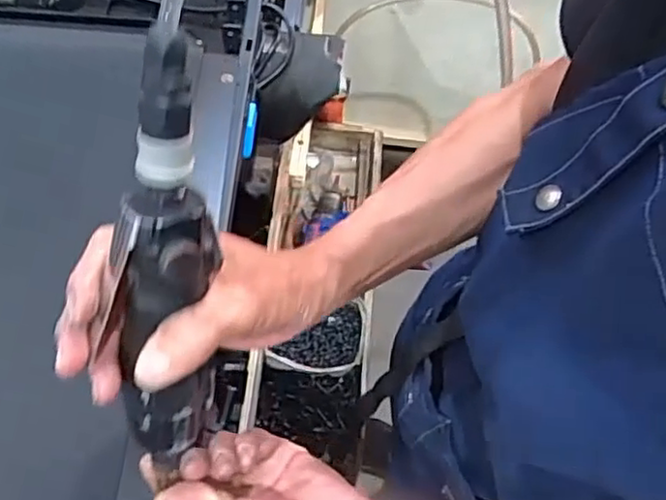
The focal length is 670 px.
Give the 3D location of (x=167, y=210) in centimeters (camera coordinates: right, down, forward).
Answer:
(-7.5, -1.8, 30.0)

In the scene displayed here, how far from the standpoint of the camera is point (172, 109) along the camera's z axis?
27.1cm

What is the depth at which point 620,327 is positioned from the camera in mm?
324

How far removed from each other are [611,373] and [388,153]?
1442 millimetres

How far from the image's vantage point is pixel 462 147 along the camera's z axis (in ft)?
1.47

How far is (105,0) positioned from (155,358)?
56.3cm

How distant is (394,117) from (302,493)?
1247 mm

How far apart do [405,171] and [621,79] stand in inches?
5.77

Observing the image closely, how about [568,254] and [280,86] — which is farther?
[280,86]

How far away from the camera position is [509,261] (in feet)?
1.32

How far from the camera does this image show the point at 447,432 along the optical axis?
516 millimetres

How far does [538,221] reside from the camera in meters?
0.36

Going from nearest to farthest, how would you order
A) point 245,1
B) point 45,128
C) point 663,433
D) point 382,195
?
point 663,433
point 382,195
point 45,128
point 245,1

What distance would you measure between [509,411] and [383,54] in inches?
45.01

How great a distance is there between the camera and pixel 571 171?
358 mm

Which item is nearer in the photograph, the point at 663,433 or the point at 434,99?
the point at 663,433

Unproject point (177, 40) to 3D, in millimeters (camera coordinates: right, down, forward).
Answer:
(-62, -83, 261)

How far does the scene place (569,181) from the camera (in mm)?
356

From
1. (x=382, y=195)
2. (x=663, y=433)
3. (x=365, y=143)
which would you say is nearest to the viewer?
(x=663, y=433)

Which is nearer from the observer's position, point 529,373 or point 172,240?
point 172,240

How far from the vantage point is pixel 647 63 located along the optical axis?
0.32m

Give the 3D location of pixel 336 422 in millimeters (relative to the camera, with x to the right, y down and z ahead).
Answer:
(3, 207, 818)

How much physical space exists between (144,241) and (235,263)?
0.215 feet
